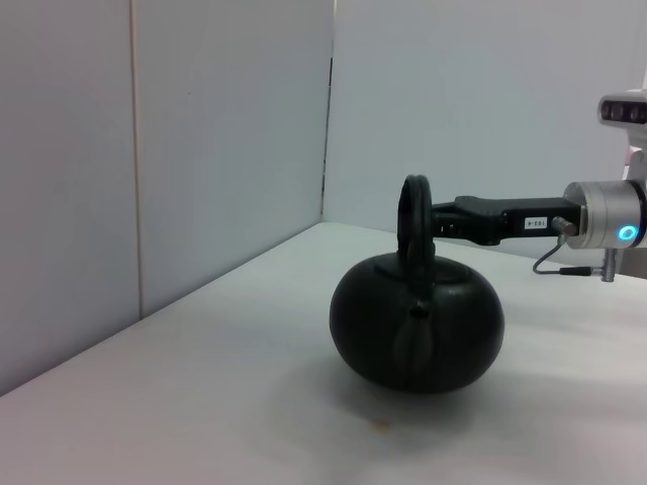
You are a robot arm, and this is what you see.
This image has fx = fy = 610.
Find the depth of the teapot. Report lengths in millimeters. No need to be exact. Just the number.
430
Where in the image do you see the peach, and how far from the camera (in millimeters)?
Not found
